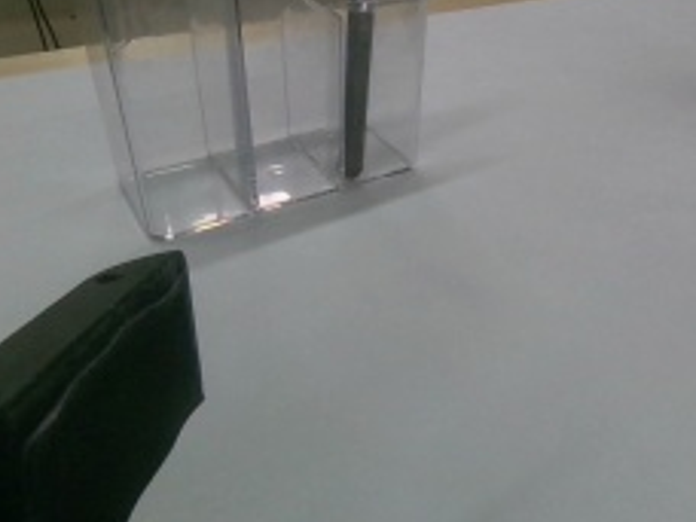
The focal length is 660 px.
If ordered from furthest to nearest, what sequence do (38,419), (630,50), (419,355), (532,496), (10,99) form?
(630,50) > (10,99) > (419,355) > (532,496) > (38,419)

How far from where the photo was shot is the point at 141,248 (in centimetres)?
27.3

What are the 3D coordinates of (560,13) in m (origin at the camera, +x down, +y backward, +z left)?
(-0.203, -0.517, -0.174)

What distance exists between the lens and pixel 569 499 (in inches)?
7.14

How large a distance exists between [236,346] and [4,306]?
84 mm

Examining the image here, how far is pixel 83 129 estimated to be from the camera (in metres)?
0.351

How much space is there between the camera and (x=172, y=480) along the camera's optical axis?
0.192 m

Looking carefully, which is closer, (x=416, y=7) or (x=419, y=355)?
(x=419, y=355)

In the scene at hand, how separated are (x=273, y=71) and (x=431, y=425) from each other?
143 millimetres

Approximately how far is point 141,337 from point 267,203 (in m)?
0.210

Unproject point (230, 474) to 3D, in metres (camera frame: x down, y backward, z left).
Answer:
(0.059, -0.193, 0.032)

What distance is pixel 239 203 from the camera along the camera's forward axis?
11.06 inches

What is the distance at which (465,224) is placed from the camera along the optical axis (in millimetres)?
286

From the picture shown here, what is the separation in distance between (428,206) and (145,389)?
0.227 meters

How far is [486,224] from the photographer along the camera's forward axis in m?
0.285

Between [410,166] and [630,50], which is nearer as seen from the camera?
[410,166]

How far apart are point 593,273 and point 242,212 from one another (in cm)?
14.7

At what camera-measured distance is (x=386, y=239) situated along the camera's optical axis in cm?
27.7

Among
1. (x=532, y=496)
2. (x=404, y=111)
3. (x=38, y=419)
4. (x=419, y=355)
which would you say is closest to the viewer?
(x=38, y=419)

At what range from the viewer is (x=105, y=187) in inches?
12.15

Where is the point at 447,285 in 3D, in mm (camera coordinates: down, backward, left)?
(9, -253, -39)

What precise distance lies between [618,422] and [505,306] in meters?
0.060

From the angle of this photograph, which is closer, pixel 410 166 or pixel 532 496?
pixel 532 496
